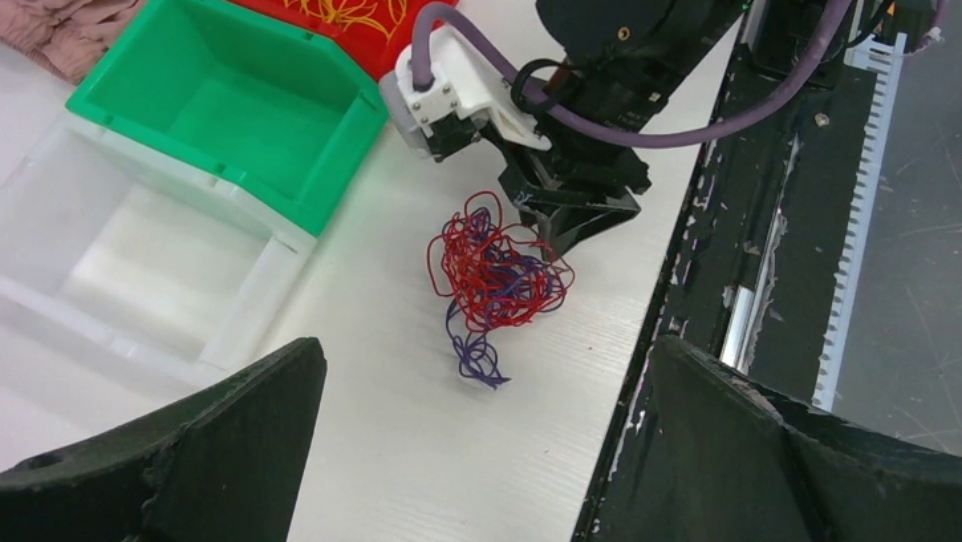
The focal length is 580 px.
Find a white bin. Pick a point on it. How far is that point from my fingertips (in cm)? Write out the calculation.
Where the fingertips would meet: pixel (485, 345), depth ≈ 14.9 cm
White bin: pixel (118, 239), depth ≈ 43.0 cm
Ahead = object depth - fingertip depth = 43.0 - 14.9 = 28.1 cm
Right of the fingertips ≈ -28.1 cm
Down from the fingertips ≈ -4.4 cm
Straight-line distance = sqrt(ahead^2 + right^2 + down^2) = sqrt(28.1^2 + (-28.1)^2 + (-4.4)^2) = 40.0 cm
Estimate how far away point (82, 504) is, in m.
0.061
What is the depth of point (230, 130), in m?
0.458
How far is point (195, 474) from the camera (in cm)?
8.4
